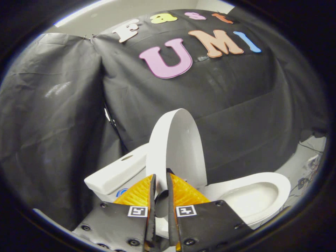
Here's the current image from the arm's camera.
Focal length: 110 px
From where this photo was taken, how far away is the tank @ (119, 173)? 211 mm
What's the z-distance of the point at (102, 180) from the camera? 180 mm
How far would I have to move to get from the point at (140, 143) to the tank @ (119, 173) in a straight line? 460 mm
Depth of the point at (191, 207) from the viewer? 61 mm
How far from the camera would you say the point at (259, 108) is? 568 mm
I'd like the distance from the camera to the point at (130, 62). 609 mm
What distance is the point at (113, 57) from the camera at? 610 mm
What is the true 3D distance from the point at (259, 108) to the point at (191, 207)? 801 mm
